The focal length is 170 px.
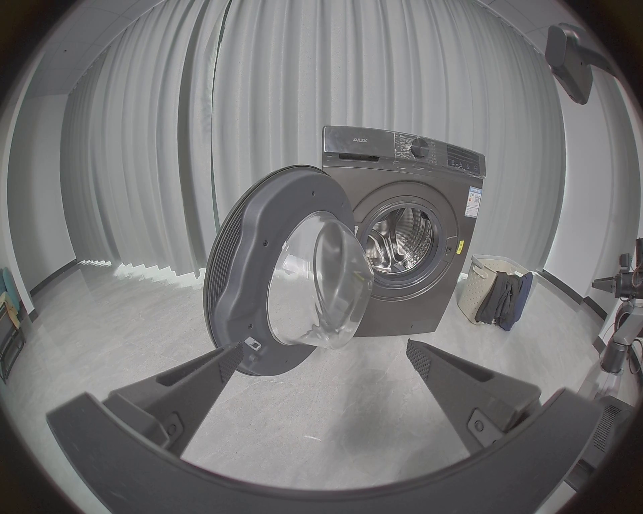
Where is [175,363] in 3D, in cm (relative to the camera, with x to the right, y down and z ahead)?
(-63.8, 46.8, 54.8)

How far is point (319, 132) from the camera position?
0.850m

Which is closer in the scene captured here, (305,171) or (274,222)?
(274,222)

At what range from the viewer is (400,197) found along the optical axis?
1.694ft

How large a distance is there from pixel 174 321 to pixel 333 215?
104.8 centimetres

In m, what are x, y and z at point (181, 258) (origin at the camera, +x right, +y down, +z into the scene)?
(-1.000, 0.013, 1.039)

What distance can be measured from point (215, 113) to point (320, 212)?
1.116 meters

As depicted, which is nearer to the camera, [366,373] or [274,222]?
[274,222]

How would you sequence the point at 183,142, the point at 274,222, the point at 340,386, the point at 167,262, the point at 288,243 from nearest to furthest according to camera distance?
1. the point at 274,222
2. the point at 288,243
3. the point at 340,386
4. the point at 183,142
5. the point at 167,262

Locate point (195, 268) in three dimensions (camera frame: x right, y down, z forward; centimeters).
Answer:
(-87.7, 8.5, 105.9)

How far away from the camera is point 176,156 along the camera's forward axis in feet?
2.536

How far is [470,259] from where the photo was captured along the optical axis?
1194 millimetres

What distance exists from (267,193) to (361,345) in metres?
0.754

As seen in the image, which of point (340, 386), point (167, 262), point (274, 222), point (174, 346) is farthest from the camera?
point (167, 262)

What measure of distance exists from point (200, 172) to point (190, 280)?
0.809 m

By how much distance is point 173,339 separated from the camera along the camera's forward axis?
0.659 metres

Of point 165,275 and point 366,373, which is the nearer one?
point 366,373

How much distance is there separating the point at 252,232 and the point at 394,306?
651 mm

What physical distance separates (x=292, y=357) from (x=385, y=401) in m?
0.447

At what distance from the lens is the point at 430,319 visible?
0.709 m

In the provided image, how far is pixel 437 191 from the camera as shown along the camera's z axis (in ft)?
1.617

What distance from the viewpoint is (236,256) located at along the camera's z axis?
8.37 inches

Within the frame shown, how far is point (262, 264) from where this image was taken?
0.230 meters
